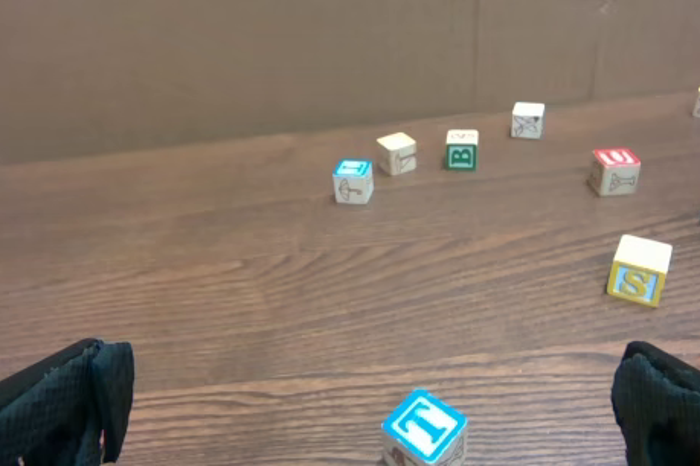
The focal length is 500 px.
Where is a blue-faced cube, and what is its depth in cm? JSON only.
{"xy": [423, 428], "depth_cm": 22.8}
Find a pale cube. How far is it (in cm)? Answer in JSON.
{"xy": [613, 175], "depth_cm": 42.3}
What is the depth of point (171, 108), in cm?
64.3
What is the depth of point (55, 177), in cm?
58.7
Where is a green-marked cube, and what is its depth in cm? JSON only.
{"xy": [461, 137], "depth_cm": 49.4}
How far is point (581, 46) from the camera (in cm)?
59.1
